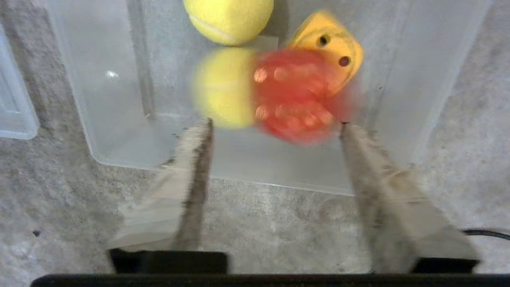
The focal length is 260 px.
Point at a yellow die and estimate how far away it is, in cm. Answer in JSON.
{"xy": [321, 35], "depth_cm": 17.5}
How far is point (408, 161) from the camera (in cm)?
19.4
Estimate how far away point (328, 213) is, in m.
0.314
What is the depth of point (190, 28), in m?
0.233
